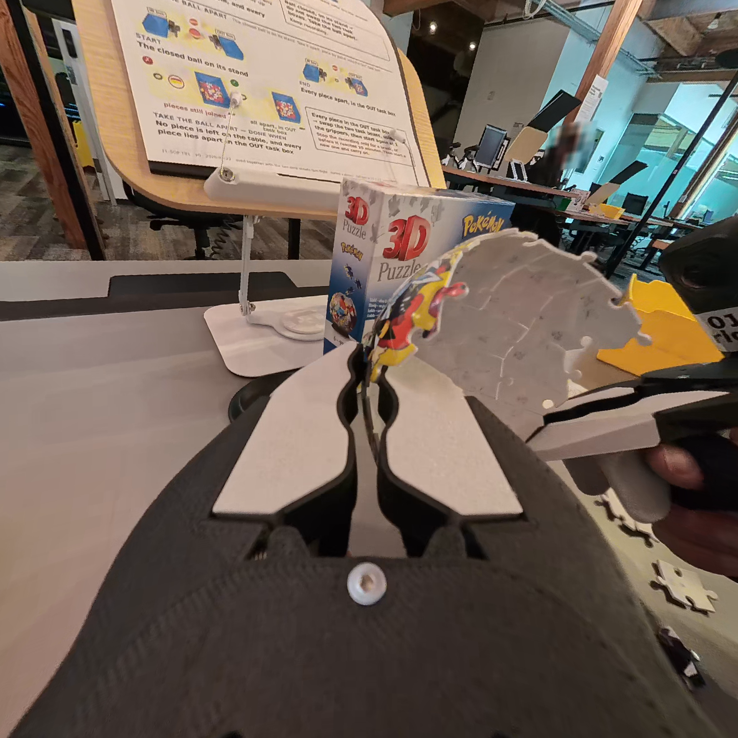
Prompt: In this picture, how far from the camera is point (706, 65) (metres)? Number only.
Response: 4.78

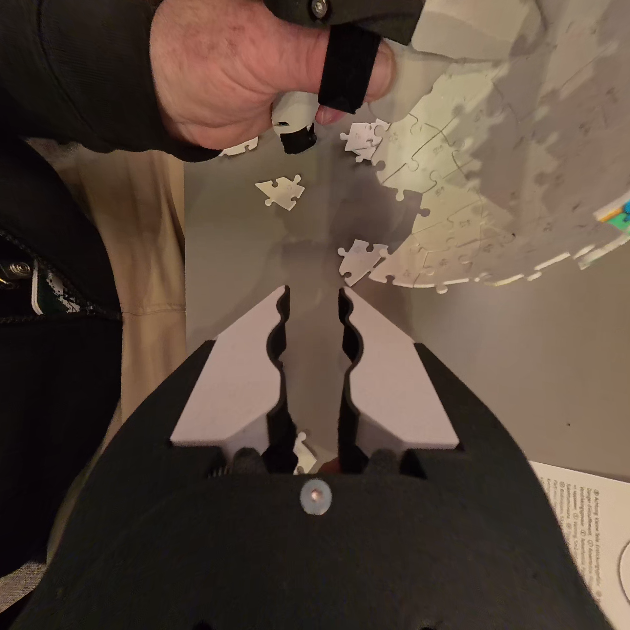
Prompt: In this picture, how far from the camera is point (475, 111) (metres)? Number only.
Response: 0.14

